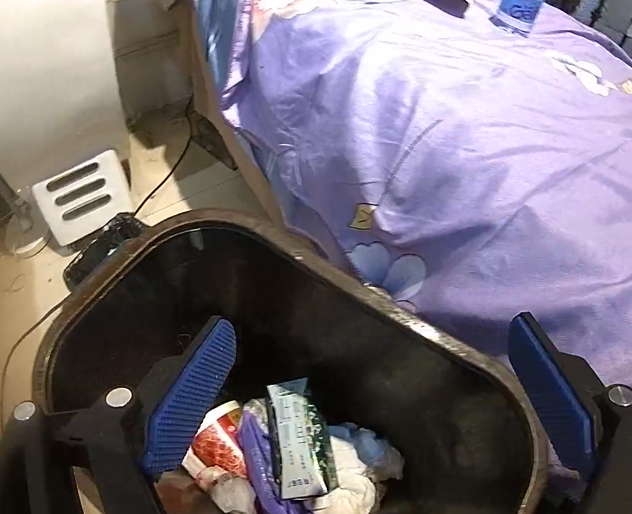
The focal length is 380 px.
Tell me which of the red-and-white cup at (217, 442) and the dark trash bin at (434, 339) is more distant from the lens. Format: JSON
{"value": "red-and-white cup"}
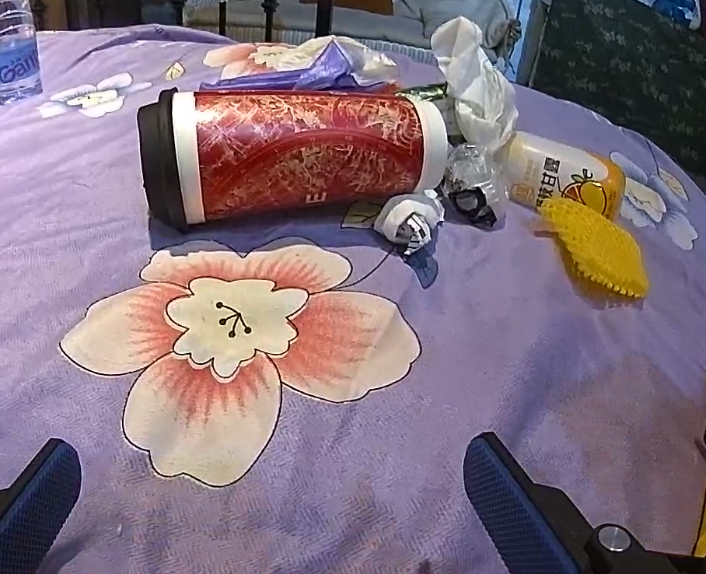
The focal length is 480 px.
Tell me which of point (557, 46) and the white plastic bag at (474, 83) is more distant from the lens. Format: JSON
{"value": "point (557, 46)"}
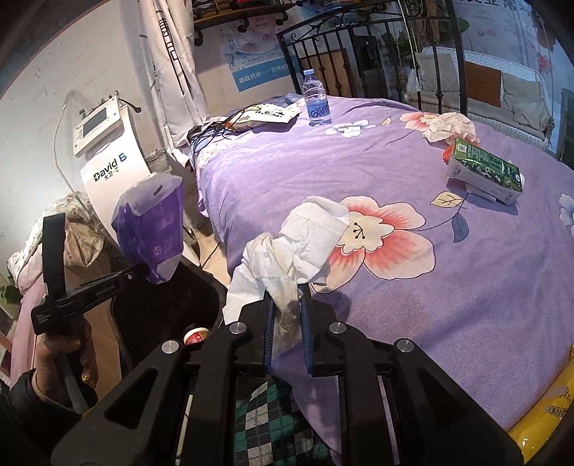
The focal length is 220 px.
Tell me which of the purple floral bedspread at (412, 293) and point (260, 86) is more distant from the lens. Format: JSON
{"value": "point (260, 86)"}
